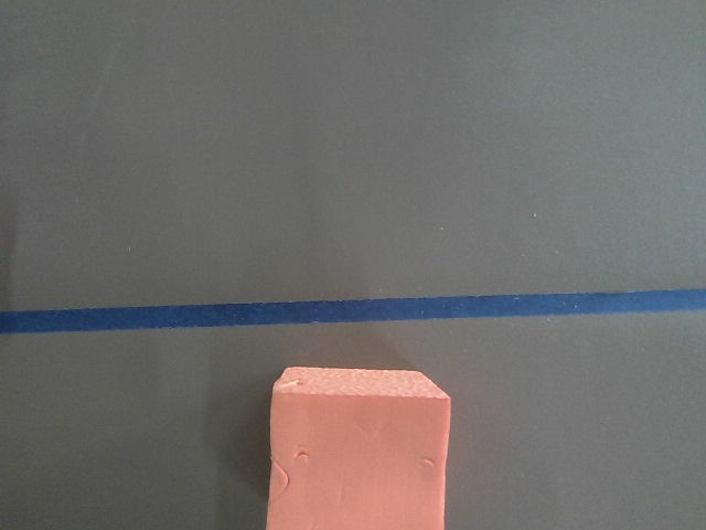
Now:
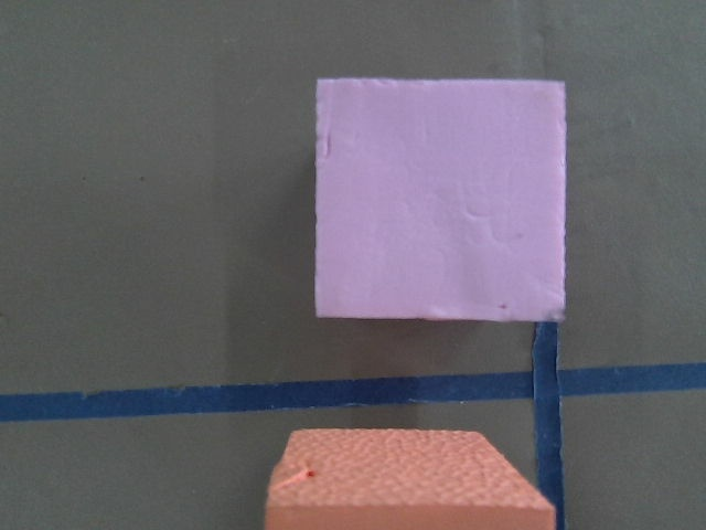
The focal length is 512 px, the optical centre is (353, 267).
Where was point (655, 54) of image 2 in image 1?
[46, 57]
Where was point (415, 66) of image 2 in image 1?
out of view
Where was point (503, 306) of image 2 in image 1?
out of view
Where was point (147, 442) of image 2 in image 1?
out of view
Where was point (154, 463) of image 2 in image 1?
out of view
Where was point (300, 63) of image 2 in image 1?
out of view
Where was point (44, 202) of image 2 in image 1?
out of view
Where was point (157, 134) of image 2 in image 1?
out of view
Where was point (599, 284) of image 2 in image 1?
out of view
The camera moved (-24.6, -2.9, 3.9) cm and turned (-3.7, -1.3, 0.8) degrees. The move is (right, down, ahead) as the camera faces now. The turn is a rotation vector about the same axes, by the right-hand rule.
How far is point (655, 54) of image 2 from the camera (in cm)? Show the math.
In image 1: (46, 57)
Lens distortion: small
Without the rotation = (46, 57) rotated by (3.7, 1.3, -0.8) degrees = (50, 25)
Shift in x = 50 - 655 = -605 px
Pixels from centre = 50 - 353 = -303 px
Depth = (focal length * move right - pixels from centre * move ahead) / shift = (512 * (-24.6) - (-303) * 3.9) / (-605) = (-12595.2 - (-1181.7)) / (-605) = -11413.5 / (-605) = 18.9 cm
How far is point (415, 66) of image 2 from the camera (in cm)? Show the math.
In image 1: out of view, so can't triangulate
Depth ~ 18.8 cm
